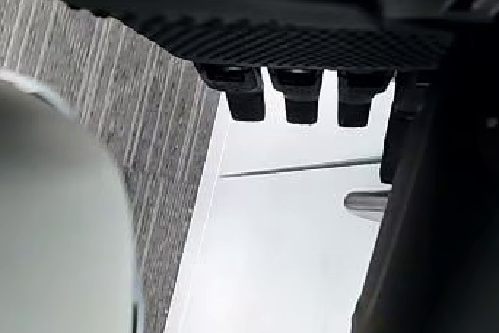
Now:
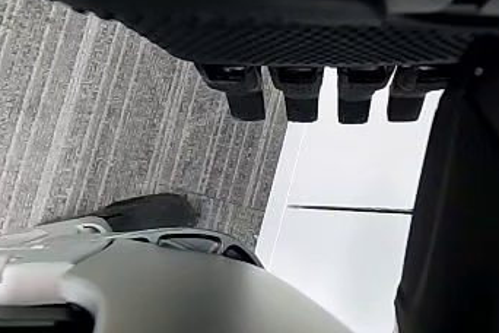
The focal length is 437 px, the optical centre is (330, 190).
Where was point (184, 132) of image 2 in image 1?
[106, 100]
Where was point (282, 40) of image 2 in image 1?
on the gripper
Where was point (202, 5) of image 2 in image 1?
on the gripper
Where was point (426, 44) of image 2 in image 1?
on the gripper
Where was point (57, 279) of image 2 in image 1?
out of view
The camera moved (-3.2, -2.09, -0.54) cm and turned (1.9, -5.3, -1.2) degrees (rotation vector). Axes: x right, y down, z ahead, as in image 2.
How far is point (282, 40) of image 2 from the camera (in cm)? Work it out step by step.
Same point in image 1: it moves with the camera, so can't triangulate
Depth by eye ≈ 7.5 cm
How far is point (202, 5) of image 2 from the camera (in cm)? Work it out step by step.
Same point in image 1: it moves with the camera, so can't triangulate
Depth by eye ≈ 6.0 cm
